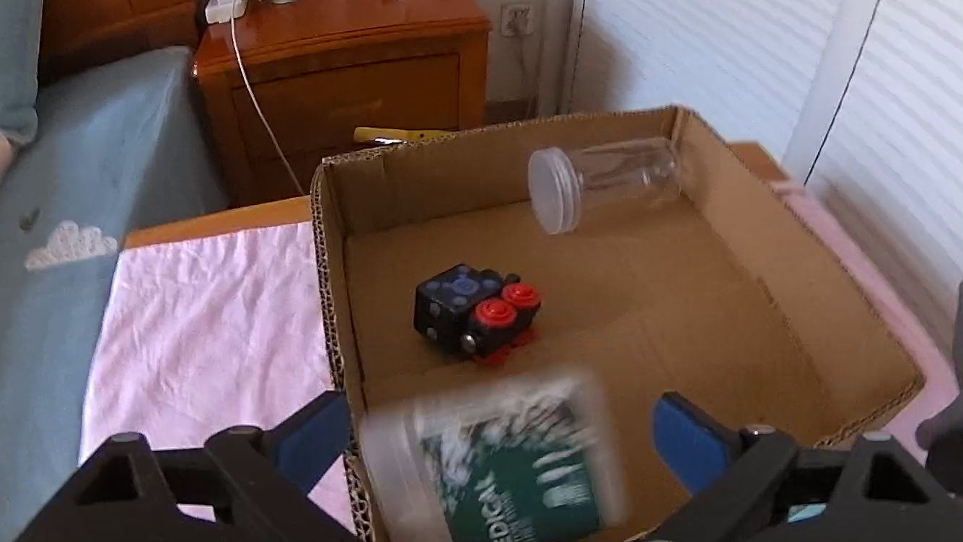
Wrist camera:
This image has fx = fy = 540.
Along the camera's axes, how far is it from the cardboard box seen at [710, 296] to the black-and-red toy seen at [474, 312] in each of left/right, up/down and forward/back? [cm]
13.6 cm to the left, 0.4 cm down, 5.0 cm back
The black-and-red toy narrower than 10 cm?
yes
